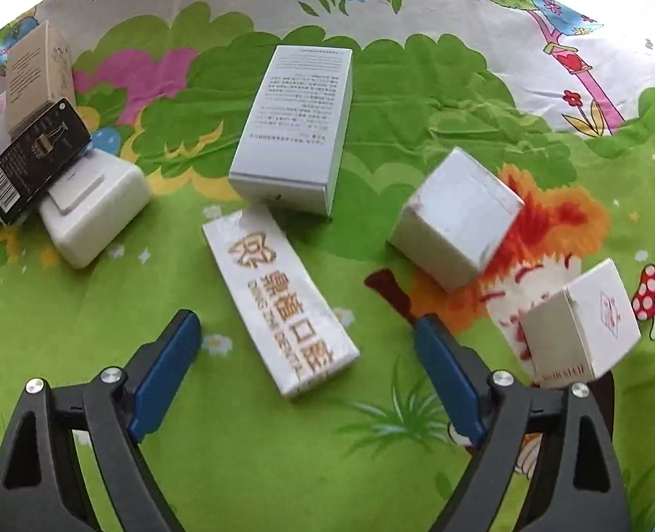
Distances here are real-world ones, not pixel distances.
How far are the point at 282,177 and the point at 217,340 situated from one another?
0.07 m

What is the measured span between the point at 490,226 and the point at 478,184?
19mm

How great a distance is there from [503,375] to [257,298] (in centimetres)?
8.7

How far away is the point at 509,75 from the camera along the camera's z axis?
0.15 meters

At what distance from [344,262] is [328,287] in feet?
0.05

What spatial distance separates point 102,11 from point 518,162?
0.35 meters

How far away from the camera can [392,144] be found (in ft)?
0.51

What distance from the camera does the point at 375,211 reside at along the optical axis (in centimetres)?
14.5

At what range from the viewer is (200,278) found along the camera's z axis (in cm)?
12.7

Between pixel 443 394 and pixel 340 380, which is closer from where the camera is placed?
pixel 443 394

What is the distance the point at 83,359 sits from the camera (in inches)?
4.00

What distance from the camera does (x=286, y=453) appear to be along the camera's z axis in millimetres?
97

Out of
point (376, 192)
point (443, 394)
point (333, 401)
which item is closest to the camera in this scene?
point (443, 394)

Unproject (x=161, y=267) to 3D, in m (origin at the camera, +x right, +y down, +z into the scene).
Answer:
(-0.077, 0.002, 0.128)

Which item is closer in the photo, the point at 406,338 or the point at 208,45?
the point at 406,338

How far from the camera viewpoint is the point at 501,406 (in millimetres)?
63

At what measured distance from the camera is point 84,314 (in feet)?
0.37

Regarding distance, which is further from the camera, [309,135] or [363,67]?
[363,67]

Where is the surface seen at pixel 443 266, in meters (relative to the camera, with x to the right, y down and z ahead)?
(0.047, 0.001, 0.118)

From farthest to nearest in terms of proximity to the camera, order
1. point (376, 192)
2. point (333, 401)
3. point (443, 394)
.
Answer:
point (376, 192) → point (333, 401) → point (443, 394)

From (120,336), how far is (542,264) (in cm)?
21.0

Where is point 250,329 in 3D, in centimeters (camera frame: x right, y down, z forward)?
(-2.7, 2.3, 10.4)

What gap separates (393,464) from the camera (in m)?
0.10
